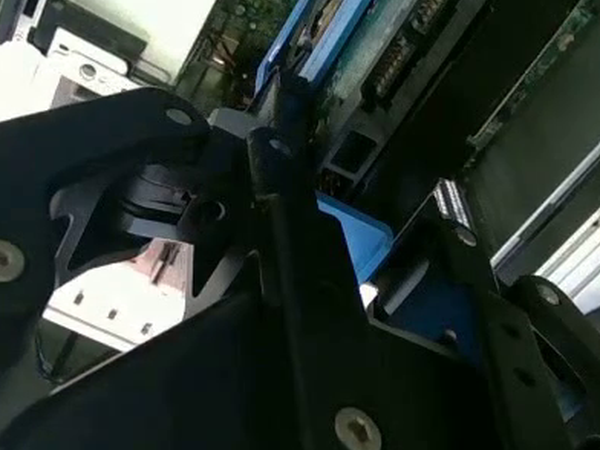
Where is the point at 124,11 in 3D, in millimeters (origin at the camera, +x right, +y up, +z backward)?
(-98, 119, -329)

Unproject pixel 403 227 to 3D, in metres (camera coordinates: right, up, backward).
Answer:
(0.023, 0.000, -0.136)

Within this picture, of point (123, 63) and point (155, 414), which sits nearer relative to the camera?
point (155, 414)

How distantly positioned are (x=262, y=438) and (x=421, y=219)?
75mm

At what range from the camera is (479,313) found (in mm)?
101

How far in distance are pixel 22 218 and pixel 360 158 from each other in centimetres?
7.3

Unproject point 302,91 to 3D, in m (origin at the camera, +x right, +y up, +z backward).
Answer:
(0.001, 0.034, -0.151)

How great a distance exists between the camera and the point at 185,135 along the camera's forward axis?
0.352 ft

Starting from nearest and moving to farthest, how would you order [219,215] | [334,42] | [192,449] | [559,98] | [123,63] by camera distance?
[192,449] → [219,215] → [334,42] → [123,63] → [559,98]

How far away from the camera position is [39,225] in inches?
3.05

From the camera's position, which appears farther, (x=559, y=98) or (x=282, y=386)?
(x=559, y=98)

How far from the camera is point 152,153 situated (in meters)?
0.104

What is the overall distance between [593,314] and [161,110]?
0.639 m

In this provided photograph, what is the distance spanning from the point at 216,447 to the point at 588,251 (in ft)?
2.007

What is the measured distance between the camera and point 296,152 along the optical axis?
0.120 metres

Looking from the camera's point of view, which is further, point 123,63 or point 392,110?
point 123,63

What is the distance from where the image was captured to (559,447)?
0.082 m

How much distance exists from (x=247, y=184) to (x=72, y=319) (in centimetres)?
63.3

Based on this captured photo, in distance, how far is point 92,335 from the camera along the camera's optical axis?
2.303 ft

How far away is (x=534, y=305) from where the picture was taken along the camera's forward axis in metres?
0.119

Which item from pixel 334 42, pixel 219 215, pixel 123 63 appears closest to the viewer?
pixel 219 215

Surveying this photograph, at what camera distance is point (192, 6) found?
32.6cm
